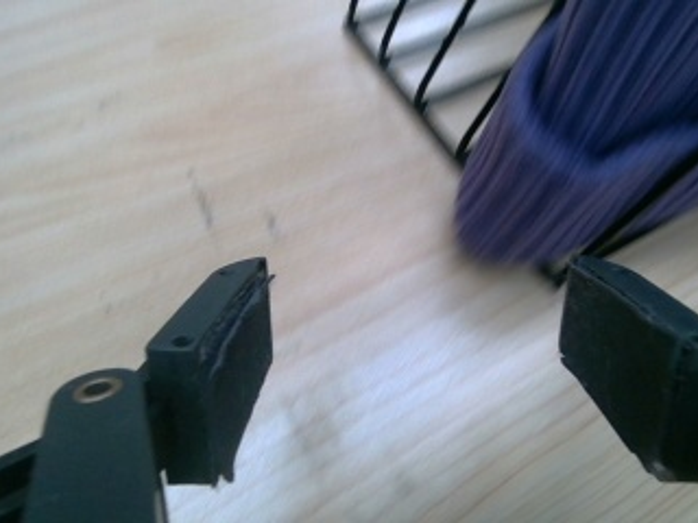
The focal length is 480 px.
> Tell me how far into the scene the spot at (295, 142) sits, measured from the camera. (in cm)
20.0 centimeters
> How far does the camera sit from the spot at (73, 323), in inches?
6.6 inches
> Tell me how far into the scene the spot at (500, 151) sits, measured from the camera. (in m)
0.134 meters
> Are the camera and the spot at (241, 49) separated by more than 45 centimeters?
no
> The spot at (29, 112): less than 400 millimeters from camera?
yes
